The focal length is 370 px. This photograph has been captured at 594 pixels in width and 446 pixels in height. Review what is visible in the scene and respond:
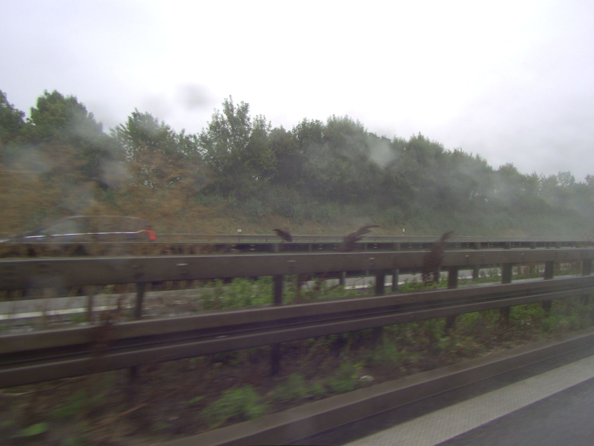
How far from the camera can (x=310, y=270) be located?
3553 mm

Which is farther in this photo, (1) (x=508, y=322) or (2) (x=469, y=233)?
(2) (x=469, y=233)

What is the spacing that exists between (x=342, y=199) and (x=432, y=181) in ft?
47.8

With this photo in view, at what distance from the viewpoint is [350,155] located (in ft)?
121

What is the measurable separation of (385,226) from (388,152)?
9.68 metres

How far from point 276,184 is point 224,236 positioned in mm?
32125

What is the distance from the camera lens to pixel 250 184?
31.2 meters

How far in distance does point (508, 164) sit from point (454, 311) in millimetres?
60848

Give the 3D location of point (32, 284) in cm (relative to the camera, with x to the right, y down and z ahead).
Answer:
(-175, 39, 238)

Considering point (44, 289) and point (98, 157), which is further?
point (98, 157)

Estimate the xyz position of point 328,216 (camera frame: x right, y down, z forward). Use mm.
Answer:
(2841, -541, 33269)

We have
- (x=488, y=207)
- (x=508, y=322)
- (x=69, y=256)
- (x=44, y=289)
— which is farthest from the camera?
(x=488, y=207)

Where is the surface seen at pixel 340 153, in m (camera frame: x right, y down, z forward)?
(4.41, -6.75, 37.09)

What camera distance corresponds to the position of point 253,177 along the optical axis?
107 ft

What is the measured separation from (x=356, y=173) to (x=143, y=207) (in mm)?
34481

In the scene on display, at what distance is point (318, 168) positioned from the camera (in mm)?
36168

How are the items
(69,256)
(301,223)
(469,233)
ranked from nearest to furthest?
1. (69,256)
2. (301,223)
3. (469,233)

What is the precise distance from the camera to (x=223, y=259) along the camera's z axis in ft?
10.0

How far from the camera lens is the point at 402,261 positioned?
13.6 ft

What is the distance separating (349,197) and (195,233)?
35506mm

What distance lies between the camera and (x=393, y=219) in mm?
38752

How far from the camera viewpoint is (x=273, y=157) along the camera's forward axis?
34.2 metres

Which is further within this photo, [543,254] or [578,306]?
[578,306]
